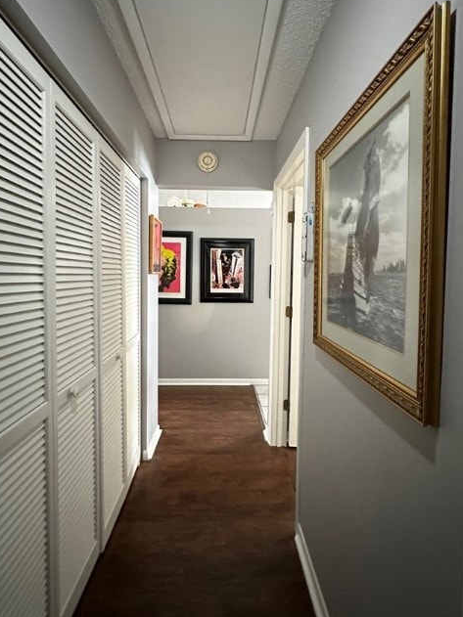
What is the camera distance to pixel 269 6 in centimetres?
122

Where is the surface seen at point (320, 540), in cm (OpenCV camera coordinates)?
(36, 94, 146)

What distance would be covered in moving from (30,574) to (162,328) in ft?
10.5

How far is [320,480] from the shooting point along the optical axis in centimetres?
145

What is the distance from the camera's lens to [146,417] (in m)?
2.57

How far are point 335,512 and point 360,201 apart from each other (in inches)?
42.7

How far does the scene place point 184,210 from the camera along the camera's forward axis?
13.3 ft

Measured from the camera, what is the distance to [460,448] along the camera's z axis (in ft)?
2.02

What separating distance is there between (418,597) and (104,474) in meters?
1.42

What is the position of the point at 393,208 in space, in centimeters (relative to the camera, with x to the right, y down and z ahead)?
(38, -24, 78)

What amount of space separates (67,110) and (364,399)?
1390 mm

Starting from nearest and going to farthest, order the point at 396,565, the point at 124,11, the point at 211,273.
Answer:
the point at 396,565
the point at 124,11
the point at 211,273

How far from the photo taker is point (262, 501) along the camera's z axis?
2.20m

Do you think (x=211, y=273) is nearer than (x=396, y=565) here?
No

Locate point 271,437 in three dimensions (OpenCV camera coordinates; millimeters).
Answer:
(329, 1050, 2879)

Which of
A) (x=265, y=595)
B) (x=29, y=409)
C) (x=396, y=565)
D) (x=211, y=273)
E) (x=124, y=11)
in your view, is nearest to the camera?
(x=396, y=565)

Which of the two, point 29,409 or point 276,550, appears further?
point 276,550

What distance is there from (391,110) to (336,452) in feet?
3.58

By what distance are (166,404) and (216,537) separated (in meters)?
1.91

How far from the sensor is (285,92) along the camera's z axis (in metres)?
1.88

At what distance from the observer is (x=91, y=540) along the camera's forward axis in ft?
5.32

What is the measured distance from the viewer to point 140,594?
5.19 ft

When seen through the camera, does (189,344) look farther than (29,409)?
Yes
